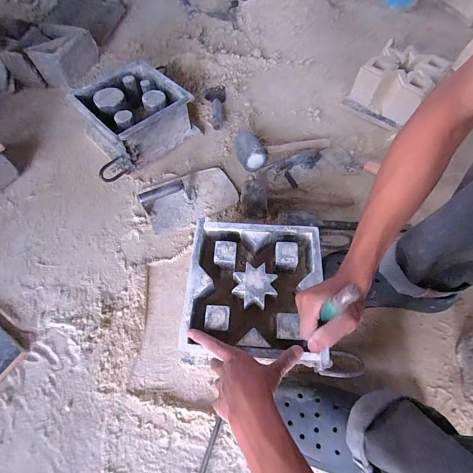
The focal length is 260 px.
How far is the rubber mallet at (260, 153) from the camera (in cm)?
74.8
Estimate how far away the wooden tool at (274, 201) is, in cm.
67.8
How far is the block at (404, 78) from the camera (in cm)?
83.7
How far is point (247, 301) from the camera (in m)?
0.43
